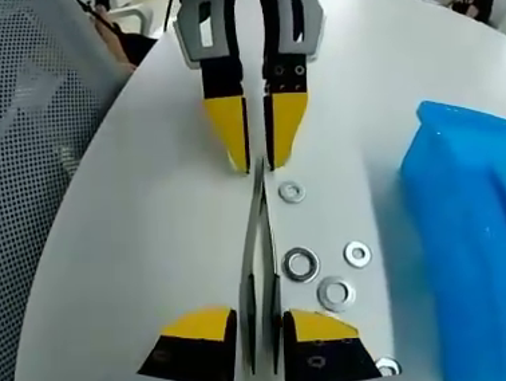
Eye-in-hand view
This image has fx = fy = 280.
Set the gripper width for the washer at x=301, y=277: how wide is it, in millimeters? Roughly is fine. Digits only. 19
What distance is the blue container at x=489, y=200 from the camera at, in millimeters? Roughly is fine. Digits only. 168
